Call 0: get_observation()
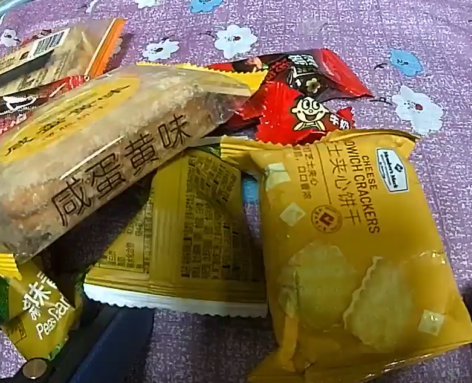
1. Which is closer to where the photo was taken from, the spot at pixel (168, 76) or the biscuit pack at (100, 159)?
biscuit pack at (100, 159)
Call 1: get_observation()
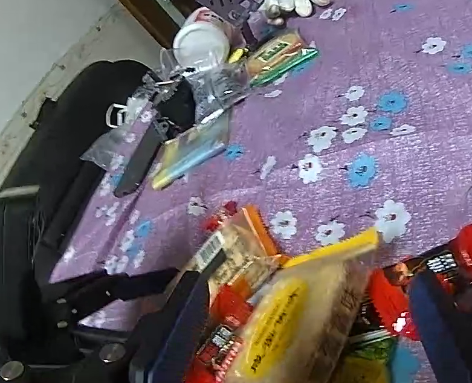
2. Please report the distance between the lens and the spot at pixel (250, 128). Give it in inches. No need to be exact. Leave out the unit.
14
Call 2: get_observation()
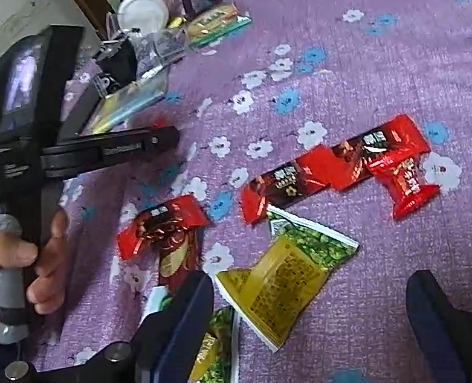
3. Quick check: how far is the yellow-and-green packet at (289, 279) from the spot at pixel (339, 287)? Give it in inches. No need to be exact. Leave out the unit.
1
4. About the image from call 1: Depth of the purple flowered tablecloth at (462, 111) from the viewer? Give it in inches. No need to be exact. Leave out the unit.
8
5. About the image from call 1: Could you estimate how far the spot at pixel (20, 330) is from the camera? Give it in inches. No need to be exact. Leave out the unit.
6
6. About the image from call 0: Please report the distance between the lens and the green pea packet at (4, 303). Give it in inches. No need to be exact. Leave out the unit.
4
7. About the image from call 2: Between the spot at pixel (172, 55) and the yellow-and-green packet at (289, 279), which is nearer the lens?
yellow-and-green packet at (289, 279)
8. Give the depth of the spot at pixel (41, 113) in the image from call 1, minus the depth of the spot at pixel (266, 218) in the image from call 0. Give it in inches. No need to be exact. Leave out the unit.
51
